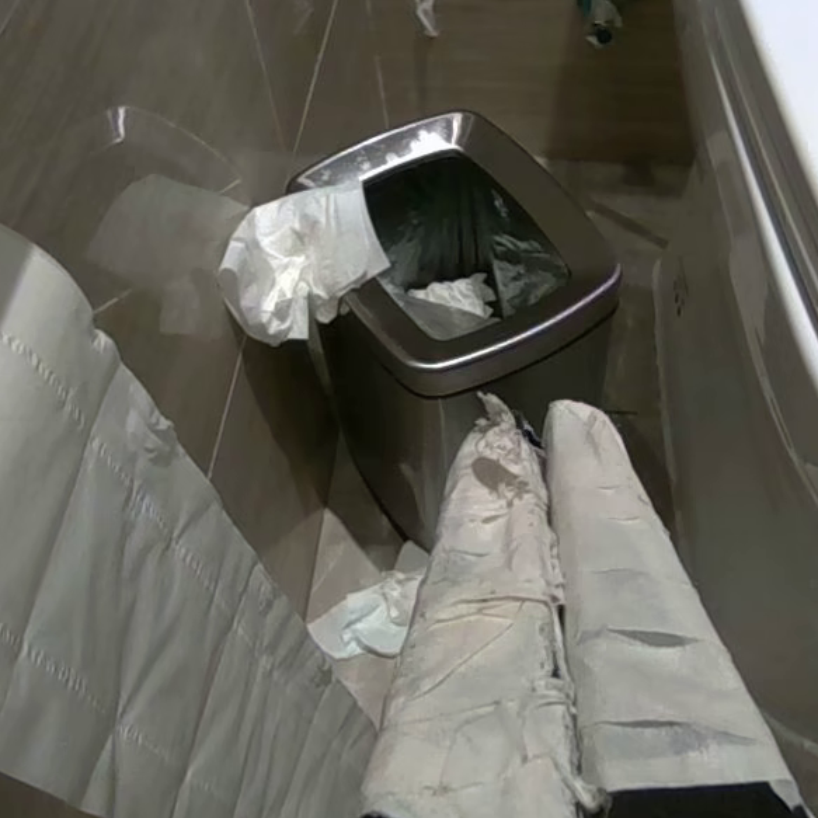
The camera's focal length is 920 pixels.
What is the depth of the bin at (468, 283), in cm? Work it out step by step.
Physical size ≈ 22.3 cm
Opposite edges: (326, 388), (577, 203)
Size in the image = √((577 − 326)² + (388 − 203)²) = 312 px
Depth = focal length × physical size ÷ size in the image = 920 × 22.3 ÷ 312 = 65.8 cm
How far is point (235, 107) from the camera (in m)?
0.56
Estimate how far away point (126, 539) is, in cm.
23.4
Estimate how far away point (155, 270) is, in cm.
45.9
